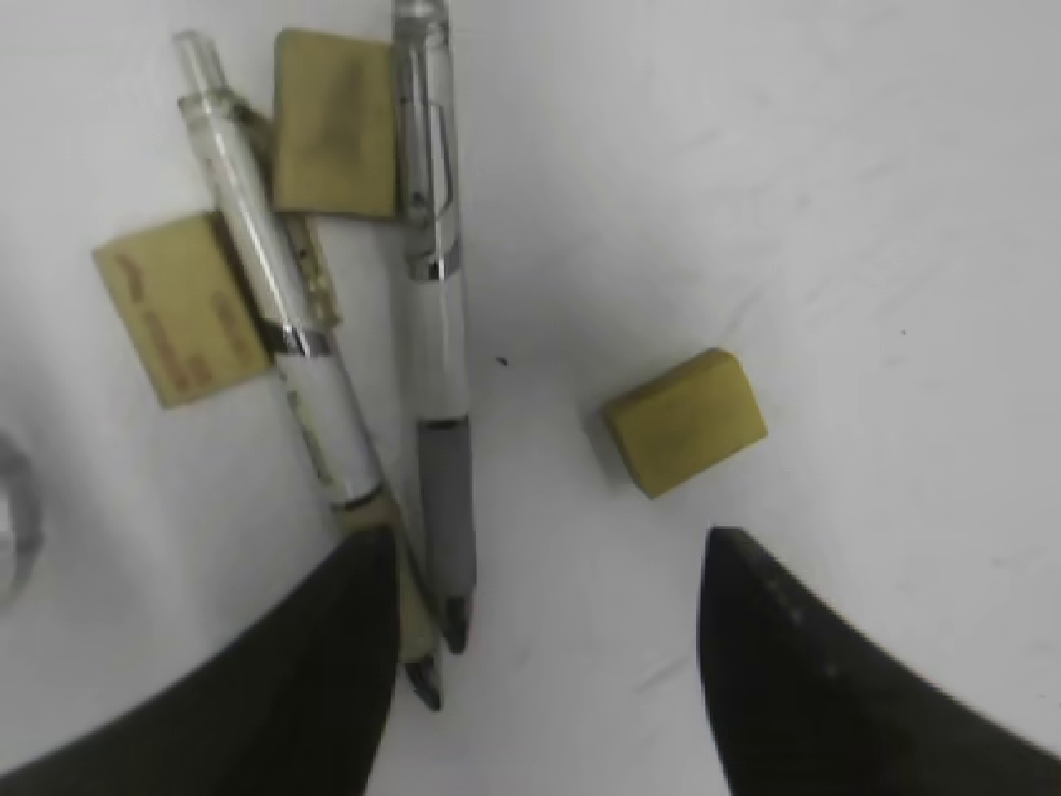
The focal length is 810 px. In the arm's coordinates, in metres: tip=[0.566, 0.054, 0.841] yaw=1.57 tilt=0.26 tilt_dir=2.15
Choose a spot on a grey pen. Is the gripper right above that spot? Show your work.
Grey pen: pixel (436, 211)
Where the gripper would land: (479, 456)
Error right in the picture ≈ -0.009 m
Error up in the picture ≈ 0.055 m
Picture right, in the arm's axes = (cos(yaw), sin(yaw)) = (cos(1.57), sin(1.57)) = (0.001, 1.000)
Picture up, in the arm's axes = (-sin(yaw), cos(yaw)) = (-1.000, 0.001)
Move = error right × picture right + error up × picture up = -0.009 × (0.001, 1.000) + 0.055 × (-1.000, 0.001) = (-0.055, -0.009) m
New position = tip + move = (0.566, 0.054) + (-0.055, -0.009) = (0.511, 0.045) m
Length of the move = √((-0.055)² + (-0.009)²) = 0.056 m
Lined up (within 0.02 m)? 0.056 ≥ 0.02, so no
